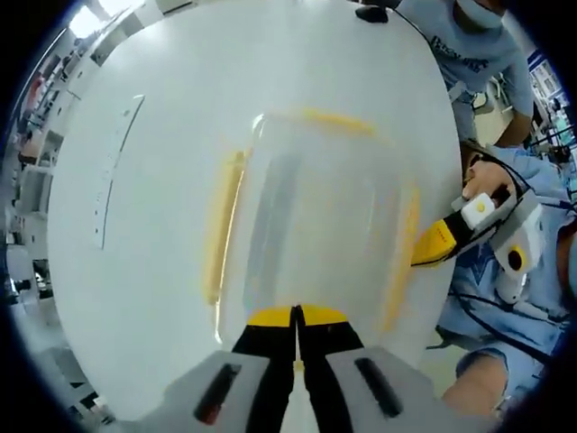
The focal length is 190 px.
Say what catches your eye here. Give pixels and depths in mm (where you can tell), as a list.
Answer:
- clear storage box (311, 225)
- white table (153, 271): 202 mm

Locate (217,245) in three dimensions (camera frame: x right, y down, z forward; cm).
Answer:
(-8.7, 3.4, 20.3)

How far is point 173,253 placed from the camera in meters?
0.203

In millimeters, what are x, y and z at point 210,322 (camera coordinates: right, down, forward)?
(-105, 135, 196)

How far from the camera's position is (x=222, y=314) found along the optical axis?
19.7 centimetres

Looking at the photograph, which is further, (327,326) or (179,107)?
(179,107)

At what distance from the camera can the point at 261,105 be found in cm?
21.4

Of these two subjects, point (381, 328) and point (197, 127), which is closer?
point (381, 328)

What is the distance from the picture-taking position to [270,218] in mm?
204

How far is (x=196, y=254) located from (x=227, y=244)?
0.143 feet

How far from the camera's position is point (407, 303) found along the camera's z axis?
193 mm

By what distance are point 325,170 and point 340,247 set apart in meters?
0.087

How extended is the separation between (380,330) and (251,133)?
0.969ft

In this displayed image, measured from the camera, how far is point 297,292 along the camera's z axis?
19.7 centimetres

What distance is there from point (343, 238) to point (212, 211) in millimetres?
151

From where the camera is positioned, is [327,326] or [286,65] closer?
[327,326]

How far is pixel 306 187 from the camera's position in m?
0.205

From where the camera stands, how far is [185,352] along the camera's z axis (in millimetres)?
193
